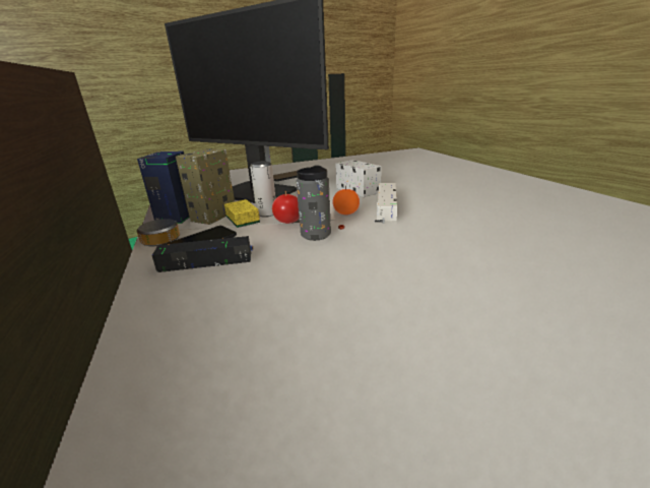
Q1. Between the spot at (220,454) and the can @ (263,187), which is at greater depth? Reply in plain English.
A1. Ranking the spot at (220,454) and the can @ (263,187) by depth, the farther comes out as the can @ (263,187).

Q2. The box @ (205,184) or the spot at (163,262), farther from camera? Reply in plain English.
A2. Given the box @ (205,184) and the spot at (163,262), the farther one from the lens is the box @ (205,184).

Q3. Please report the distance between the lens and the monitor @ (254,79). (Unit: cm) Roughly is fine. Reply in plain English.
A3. The depth of the monitor @ (254,79) is 90 cm.

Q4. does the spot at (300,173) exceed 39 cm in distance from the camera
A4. yep

